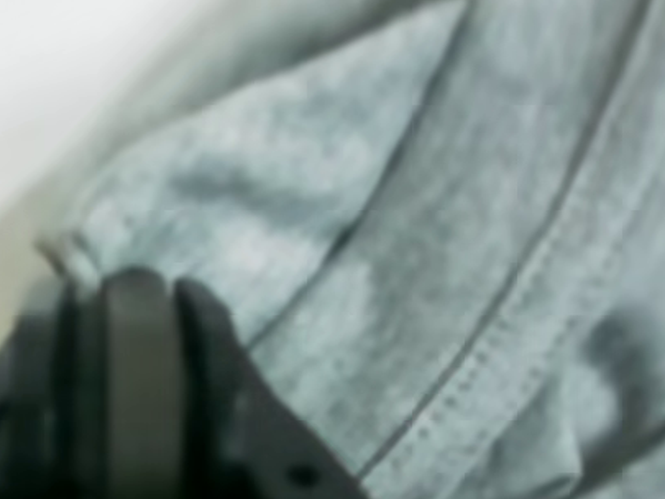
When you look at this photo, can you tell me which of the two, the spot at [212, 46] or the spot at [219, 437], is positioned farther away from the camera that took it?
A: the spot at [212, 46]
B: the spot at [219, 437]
A
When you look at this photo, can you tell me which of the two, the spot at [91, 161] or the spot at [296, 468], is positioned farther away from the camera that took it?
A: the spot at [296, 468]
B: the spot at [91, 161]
B
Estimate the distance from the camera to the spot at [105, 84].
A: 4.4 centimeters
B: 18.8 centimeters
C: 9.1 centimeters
B
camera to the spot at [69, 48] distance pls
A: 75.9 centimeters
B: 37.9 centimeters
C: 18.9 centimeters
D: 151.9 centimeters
C
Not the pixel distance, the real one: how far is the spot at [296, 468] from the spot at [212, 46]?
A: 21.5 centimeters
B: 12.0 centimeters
B
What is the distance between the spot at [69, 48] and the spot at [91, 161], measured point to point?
2.4 centimeters
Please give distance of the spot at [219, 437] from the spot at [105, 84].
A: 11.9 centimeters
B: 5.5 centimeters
A
